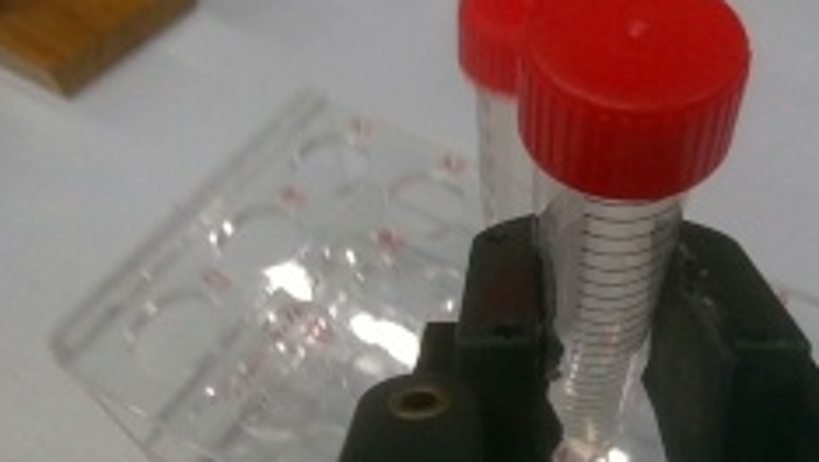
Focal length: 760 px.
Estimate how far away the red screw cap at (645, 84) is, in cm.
5.5
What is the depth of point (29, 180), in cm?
25.4
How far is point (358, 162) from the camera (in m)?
0.262
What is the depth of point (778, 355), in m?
0.072
